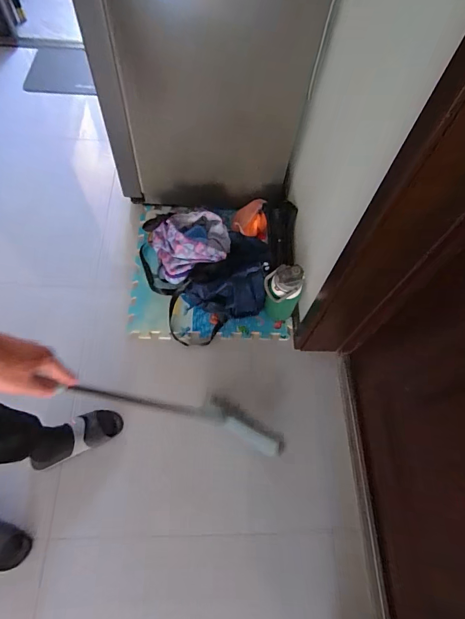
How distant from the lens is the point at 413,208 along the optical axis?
2.296ft

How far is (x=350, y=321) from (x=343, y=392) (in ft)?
0.886

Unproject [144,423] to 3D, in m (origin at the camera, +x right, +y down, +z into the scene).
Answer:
(-0.276, 0.357, 1.126)

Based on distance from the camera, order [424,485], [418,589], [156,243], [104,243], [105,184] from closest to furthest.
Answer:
[418,589] → [424,485] → [156,243] → [104,243] → [105,184]

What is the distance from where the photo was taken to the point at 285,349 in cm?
127.0

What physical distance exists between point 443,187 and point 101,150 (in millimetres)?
1709

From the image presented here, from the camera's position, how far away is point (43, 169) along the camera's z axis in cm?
190.7

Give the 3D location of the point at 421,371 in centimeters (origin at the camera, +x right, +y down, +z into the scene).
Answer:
(56.8, 18.7, 108.2)

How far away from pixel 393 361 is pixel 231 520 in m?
0.684

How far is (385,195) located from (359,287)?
1.029ft

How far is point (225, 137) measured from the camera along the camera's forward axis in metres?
1.431

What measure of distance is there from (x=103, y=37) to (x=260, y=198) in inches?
27.89

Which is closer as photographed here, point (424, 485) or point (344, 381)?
point (424, 485)

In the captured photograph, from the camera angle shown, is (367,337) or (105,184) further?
(105,184)

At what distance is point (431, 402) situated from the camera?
105.8 cm

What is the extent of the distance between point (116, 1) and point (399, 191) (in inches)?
48.15

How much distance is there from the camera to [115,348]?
1.227m

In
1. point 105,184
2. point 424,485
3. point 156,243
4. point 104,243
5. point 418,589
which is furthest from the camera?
point 105,184

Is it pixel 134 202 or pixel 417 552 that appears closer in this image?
pixel 417 552

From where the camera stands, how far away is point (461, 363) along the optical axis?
101.1 cm

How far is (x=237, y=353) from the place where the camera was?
48.36 inches

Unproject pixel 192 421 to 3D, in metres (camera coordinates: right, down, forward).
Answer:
(-0.126, 0.353, 1.134)

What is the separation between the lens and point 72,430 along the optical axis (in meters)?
1.042
